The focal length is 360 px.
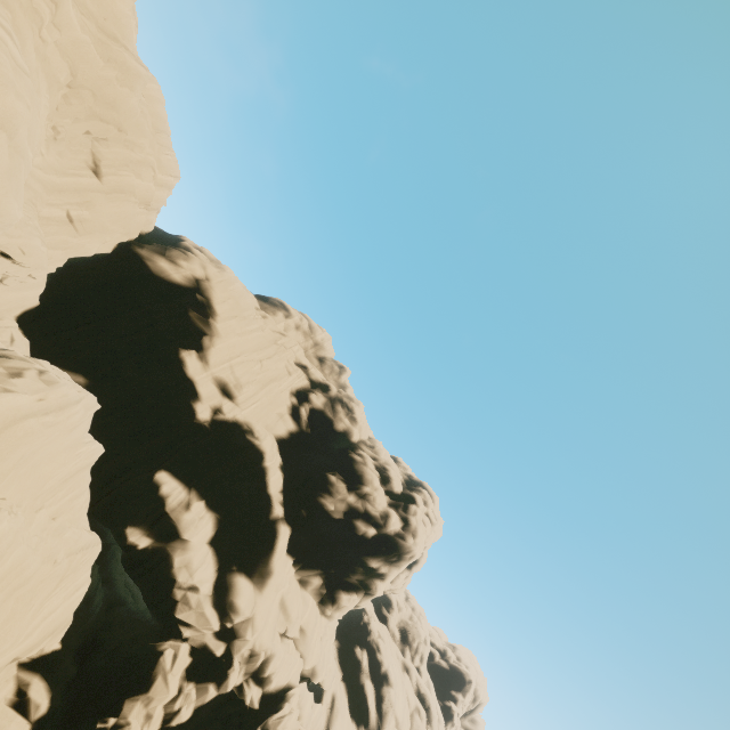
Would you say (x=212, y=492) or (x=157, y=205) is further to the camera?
(x=157, y=205)

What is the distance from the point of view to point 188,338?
2697 centimetres

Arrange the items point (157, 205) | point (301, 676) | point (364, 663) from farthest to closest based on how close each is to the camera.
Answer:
point (364, 663)
point (157, 205)
point (301, 676)

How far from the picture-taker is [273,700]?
2086 centimetres

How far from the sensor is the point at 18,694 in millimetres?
14883

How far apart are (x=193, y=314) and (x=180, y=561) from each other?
16.3 metres

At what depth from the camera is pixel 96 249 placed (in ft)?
74.8

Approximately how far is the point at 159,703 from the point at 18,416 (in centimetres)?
1602

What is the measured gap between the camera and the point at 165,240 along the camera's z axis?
100 feet

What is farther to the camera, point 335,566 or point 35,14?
point 335,566

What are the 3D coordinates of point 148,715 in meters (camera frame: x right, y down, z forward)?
(-10.02, 16.26, 16.92)

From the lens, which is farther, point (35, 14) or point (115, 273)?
point (115, 273)

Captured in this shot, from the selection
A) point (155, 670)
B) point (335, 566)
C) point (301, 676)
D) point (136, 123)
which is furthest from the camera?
point (335, 566)

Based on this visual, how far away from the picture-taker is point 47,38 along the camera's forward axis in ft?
43.3

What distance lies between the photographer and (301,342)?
44.1 m

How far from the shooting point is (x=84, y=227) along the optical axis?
68.4 ft

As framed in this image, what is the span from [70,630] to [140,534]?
469cm

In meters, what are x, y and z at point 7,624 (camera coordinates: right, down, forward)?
(-12.67, 9.19, 12.93)

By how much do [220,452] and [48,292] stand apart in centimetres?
1518

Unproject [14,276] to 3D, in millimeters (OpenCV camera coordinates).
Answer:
(-18078, -4556, 18812)

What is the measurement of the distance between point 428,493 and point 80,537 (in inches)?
1190

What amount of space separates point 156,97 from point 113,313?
49.7 feet

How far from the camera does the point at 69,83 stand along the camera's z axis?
16188mm
